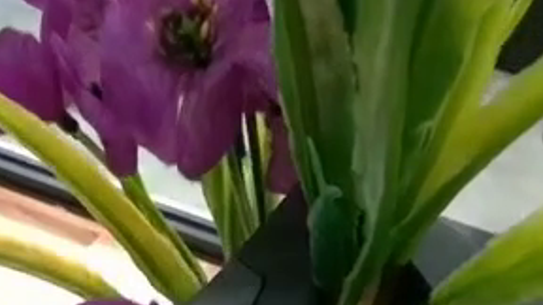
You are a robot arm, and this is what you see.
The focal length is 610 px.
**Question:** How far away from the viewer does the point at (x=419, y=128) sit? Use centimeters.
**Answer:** 8.5 cm

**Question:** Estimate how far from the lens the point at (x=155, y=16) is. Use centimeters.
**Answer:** 10.9 cm

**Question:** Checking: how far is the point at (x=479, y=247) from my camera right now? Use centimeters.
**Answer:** 7.8 cm

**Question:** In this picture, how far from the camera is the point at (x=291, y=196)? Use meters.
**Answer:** 0.097 m

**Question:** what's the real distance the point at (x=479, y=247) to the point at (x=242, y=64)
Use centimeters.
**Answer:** 5.4 cm

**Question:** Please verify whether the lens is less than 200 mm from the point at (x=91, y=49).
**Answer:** Yes

